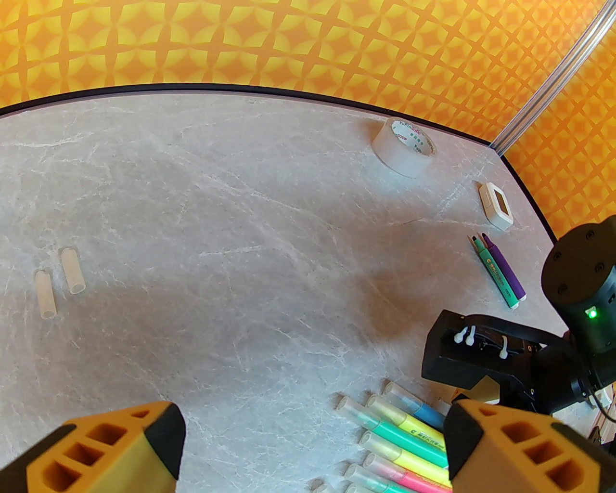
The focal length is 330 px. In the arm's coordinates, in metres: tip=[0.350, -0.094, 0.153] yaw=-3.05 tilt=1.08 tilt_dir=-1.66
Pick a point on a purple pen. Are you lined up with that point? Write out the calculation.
Purple pen: at (493, 249)
Where the gripper would land, going straight down: (226, 426)
Gap right in the picture ~ 0.359 m
Gap up in the picture ~ 0.224 m
Picture right, in the arm's axes = (cos(yaw), sin(yaw)) = (cos(-3.05), sin(-3.05)) = (-0.996, -0.091)
Picture up, in the arm's axes = (-sin(yaw), cos(yaw)) = (0.091, -0.996)
Move = gap right * picture right + gap up * picture up = 0.359 * (-0.996, -0.091) + 0.224 * (0.091, -0.996) = (-0.337, -0.256) m
Goal = tip + move = (0.350, -0.094) + (-0.337, -0.256) = (0.013, -0.350) m
Length of the move = sqrt((-0.337)**2 + (-0.256)**2) = 0.423 m
Lined up (within 0.02 m)? 0.423 >= 0.02, so no
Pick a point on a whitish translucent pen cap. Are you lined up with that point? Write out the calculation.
Whitish translucent pen cap: at (375, 462)
Where the gripper would land, going straight down: (226, 426)
Gap right in the picture ~ 0.117 m
Gap up in the picture ~ -0.033 m
Picture right, in the arm's axes = (cos(yaw), sin(yaw)) = (cos(-3.05), sin(-3.05)) = (-0.996, -0.091)
Picture up, in the arm's axes = (-sin(yaw), cos(yaw)) = (0.091, -0.996)
Move = gap right * picture right + gap up * picture up = 0.117 * (-0.996, -0.091) + (-0.033) * (0.091, -0.996) = (-0.120, 0.022) m
Goal = tip + move = (0.350, -0.094) + (-0.120, 0.022) = (0.230, -0.072) m
Length of the move = sqrt((-0.120)**2 + 0.022**2) = 0.122 m
Lined up (within 0.02 m)? 0.122 >= 0.02, so no
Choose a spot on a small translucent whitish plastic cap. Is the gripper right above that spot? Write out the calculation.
Small translucent whitish plastic cap: at (371, 442)
Where the gripper would land, going straight down: (226, 426)
Gap right in the picture ~ 0.115 m
Gap up in the picture ~ -0.014 m
Picture right, in the arm's axes = (cos(yaw), sin(yaw)) = (cos(-3.05), sin(-3.05)) = (-0.996, -0.091)
Picture up, in the arm's axes = (-sin(yaw), cos(yaw)) = (0.091, -0.996)
Move = gap right * picture right + gap up * picture up = 0.115 * (-0.996, -0.091) + (-0.014) * (0.091, -0.996) = (-0.116, 0.003) m
Goal = tip + move = (0.350, -0.094) + (-0.116, 0.003) = (0.234, -0.091) m
Length of the move = sqrt((-0.116)**2 + 0.003**2) = 0.116 m
Lined up (within 0.02 m)? 0.116 >= 0.02, so no
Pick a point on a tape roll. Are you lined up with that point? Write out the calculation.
Tape roll: at (405, 149)
Where the gripper would land, going straight down: (226, 426)
Gap right in the picture ~ 0.196 m
Gap up in the picture ~ 0.331 m
Picture right, in the arm's axes = (cos(yaw), sin(yaw)) = (cos(-3.05), sin(-3.05)) = (-0.996, -0.091)
Picture up, in the arm's axes = (-sin(yaw), cos(yaw)) = (0.091, -0.996)
Move = gap right * picture right + gap up * picture up = 0.196 * (-0.996, -0.091) + 0.331 * (0.091, -0.996) = (-0.165, -0.348) m
Goal = tip + move = (0.350, -0.094) + (-0.165, -0.348) = (0.185, -0.442) m
Length of the move = sqrt((-0.165)**2 + (-0.348)**2) = 0.385 m
Lined up (within 0.02 m)? 0.385 >= 0.02, so no
